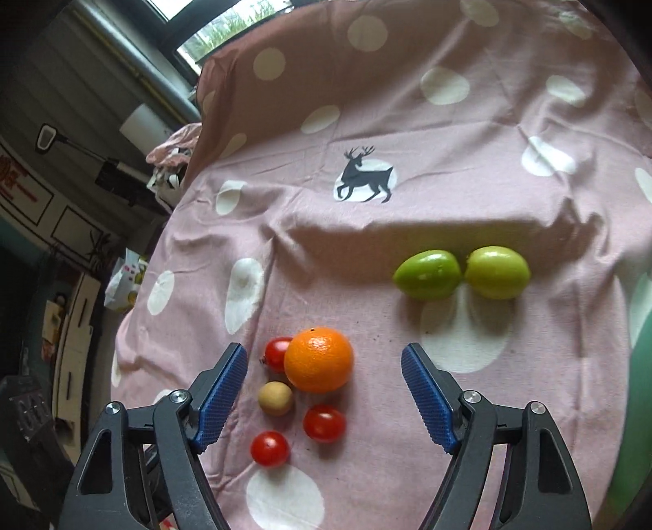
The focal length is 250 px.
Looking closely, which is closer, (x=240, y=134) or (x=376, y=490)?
(x=376, y=490)

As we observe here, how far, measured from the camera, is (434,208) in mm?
167

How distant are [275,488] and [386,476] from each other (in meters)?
0.089

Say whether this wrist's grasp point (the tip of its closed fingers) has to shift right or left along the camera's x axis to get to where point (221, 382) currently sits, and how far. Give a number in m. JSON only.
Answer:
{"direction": "left", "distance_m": 0.040}

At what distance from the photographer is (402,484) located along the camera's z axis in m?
0.118

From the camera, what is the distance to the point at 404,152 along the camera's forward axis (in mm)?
239

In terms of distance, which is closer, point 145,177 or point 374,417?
point 374,417

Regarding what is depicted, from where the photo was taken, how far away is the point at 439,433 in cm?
6.6

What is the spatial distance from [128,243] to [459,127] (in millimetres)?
2349

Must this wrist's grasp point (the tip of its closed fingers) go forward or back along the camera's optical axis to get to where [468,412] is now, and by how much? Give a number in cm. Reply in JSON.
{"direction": "back", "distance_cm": 6.6}

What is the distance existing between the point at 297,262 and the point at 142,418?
167 mm

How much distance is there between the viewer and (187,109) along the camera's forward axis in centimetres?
76.2

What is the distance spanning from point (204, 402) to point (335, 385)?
0.094 metres

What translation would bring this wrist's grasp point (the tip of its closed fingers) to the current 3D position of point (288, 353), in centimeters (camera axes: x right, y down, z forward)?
(-2.5, 1.0, 2.5)

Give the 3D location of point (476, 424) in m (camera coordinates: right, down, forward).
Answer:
(0.046, 0.044, 0.057)

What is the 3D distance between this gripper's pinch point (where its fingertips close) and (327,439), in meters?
0.068

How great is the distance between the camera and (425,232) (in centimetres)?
16.5

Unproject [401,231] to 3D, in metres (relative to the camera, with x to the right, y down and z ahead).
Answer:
(0.055, -0.034, 0.171)

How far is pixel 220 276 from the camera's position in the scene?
26.2 centimetres

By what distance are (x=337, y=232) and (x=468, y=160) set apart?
0.507ft

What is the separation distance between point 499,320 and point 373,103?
1.037 ft

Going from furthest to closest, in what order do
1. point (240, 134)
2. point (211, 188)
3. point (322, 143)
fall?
1. point (240, 134)
2. point (211, 188)
3. point (322, 143)

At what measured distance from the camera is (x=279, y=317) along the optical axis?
205 millimetres

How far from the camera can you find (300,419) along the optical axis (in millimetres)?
168

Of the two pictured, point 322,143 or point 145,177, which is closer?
point 322,143

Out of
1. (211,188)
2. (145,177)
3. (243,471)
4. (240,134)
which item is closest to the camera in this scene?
(243,471)

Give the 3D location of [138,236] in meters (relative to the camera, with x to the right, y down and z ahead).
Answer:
(-1.477, -0.344, 1.571)
